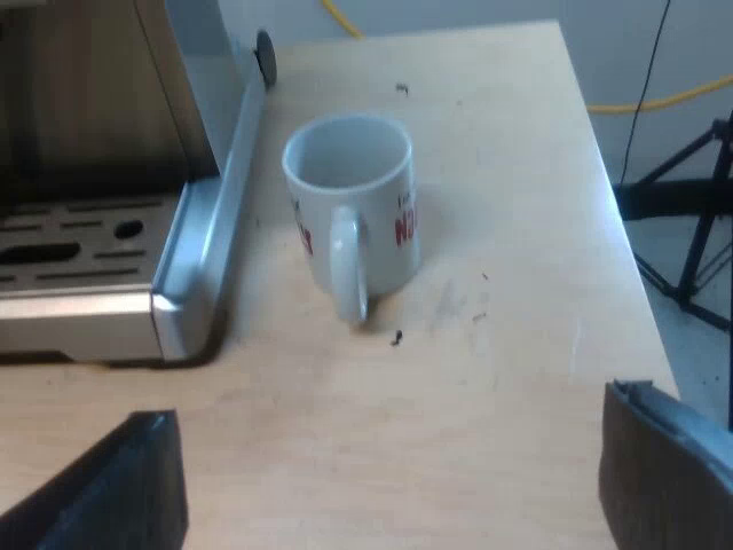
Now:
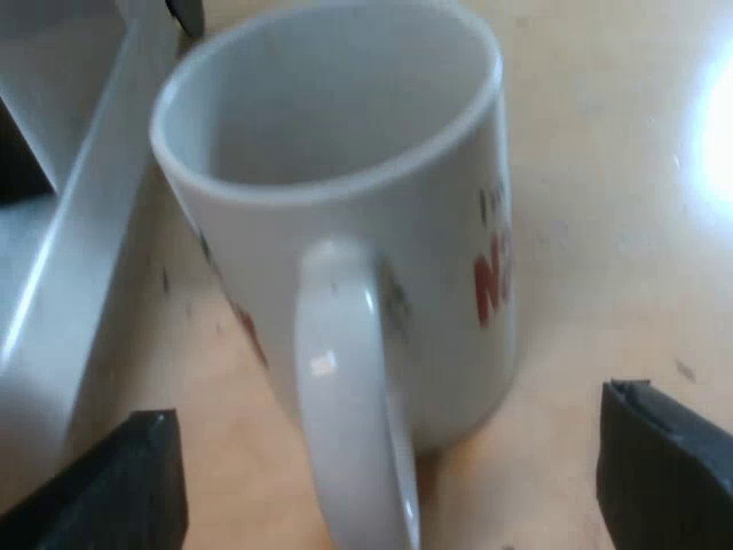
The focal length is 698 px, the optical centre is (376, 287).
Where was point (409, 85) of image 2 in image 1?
[380, 147]
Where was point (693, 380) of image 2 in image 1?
[487, 280]
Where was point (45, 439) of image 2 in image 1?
[221, 277]
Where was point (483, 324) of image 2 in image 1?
[399, 246]
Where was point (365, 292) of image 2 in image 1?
[354, 225]
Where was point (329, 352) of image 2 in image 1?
[340, 241]
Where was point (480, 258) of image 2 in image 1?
[398, 220]
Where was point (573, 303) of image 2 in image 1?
[447, 246]
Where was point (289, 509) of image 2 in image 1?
[315, 316]
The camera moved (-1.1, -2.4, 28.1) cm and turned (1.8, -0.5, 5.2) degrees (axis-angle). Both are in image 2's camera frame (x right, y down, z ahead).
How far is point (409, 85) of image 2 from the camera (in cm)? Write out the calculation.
Match in image 1: (380, 147)
Lens distortion: small
With the camera's turn undone = (380, 147) rotated by (-1.8, 0.5, -5.2) degrees = (374, 170)
Disparity in y = 170 − 85 = 85 px
Pixels from centre = 170 − 287 = -117 px
Depth = (focal length × move down − pixels from centre × move ahead) ÷ disparity = (698 × (-2.4) − (-117) × 28.1) ÷ 85 = (-1675.2 − (-3287.7)) ÷ 85 = 1612.5 ÷ 85 = 19.0 cm
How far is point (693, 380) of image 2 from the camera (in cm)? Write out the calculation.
Match in image 1: (487, 280)
Lens distortion: small
With the camera's turn undone = (487, 280) rotated by (-1.8, 0.5, -5.2) degrees = (493, 292)
Disparity in x = 493 − 693 = -200 px
Pixels from centre = 493 − 376 = 117 px
Depth = (focal length × move right − pixels from centre × move ahead) ÷ disparity = (698 × (-1.1) − 117 × 28.1) ÷ (-200) = (-767.8 − 3287.7) ÷ (-200) = -4055.5 ÷ (-200) = 20.3 cm
